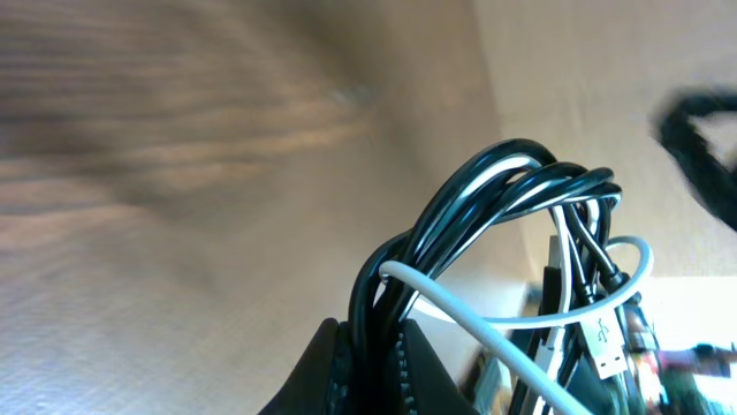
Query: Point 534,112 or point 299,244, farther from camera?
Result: Point 534,112
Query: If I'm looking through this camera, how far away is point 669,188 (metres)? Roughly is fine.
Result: 0.70 meters
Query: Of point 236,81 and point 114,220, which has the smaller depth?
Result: Point 114,220
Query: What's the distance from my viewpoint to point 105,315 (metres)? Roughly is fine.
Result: 0.20 meters
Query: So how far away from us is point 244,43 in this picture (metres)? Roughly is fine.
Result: 0.29 meters
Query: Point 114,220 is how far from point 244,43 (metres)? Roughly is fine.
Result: 0.17 meters
